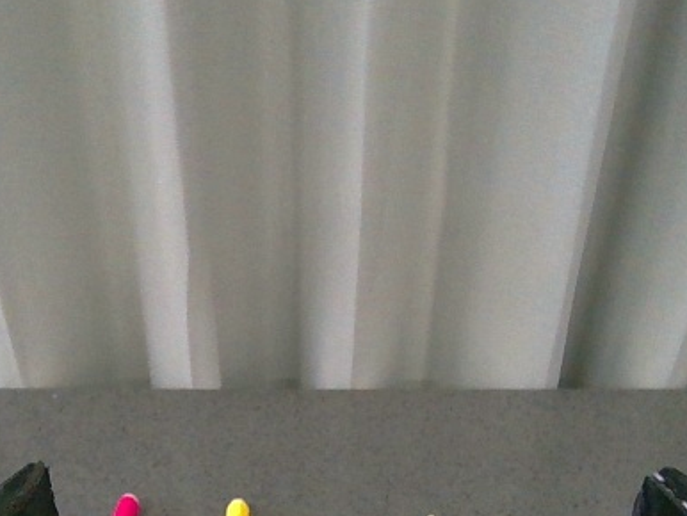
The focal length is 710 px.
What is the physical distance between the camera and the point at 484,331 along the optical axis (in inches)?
26.02

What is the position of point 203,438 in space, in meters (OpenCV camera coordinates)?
(-0.117, 0.151, 0.574)

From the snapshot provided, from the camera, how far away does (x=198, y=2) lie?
0.528 m

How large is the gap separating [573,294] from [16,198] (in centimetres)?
49.2

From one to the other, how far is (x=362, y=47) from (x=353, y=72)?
1.9 cm

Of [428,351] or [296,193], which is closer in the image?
[296,193]

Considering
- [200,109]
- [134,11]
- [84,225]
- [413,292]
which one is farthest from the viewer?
[413,292]

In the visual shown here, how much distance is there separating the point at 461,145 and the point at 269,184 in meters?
0.162

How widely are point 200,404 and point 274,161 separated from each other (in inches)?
8.85

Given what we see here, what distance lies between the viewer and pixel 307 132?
1.930 feet

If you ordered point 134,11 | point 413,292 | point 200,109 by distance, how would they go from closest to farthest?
point 134,11, point 200,109, point 413,292

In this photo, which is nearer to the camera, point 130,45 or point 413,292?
point 130,45

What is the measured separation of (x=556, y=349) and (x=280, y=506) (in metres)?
0.299

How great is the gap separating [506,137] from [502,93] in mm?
35

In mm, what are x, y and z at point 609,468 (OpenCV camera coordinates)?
(208, 166, 561)

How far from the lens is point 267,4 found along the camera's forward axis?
1.818 feet

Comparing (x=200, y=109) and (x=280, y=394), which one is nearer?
(x=200, y=109)

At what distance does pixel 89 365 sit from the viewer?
2.181ft

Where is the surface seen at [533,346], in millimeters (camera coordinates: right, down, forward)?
(170, 81, 655)

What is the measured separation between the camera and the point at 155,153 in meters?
0.558

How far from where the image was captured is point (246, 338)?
0.669 meters

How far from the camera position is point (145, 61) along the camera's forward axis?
0.531m

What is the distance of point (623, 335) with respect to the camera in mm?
676
